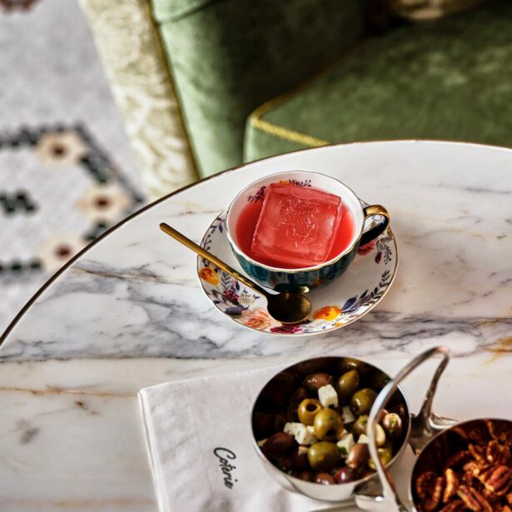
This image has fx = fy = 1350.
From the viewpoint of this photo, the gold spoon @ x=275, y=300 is 105.1 cm away.
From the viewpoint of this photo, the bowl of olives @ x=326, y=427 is 91.0 cm away.
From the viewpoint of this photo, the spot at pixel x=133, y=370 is 101.3 cm away.
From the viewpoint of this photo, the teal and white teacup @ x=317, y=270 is 103.1 cm away.
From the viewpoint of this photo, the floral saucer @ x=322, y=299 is 106.4 cm away.
